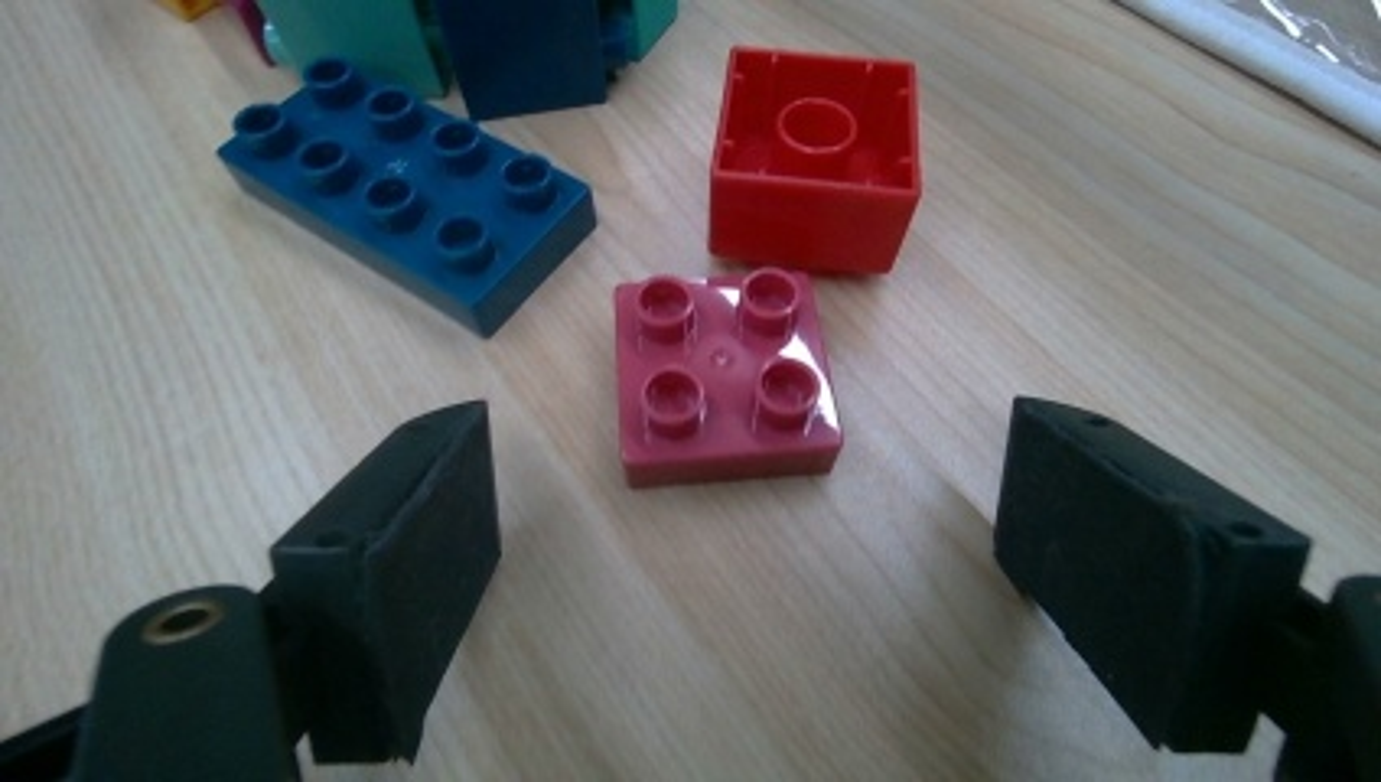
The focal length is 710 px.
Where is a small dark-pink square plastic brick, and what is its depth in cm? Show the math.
Location: (727, 379)
Opposite edges: (718, 279), (734, 477)
Span in the image = √((734 - 718)² + (477 - 279)²) = 199 px
True span ≈ 3.2 cm
Distance from the camera = focal length × true span / span in the image = 710 × 3.2 / 199 = 11.4 cm
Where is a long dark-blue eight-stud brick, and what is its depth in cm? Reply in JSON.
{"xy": [408, 187], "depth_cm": 12.0}
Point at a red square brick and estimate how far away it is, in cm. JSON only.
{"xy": [815, 154], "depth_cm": 11.2}
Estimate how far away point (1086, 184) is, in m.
0.138
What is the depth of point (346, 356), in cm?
11.8
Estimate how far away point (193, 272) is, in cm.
12.7
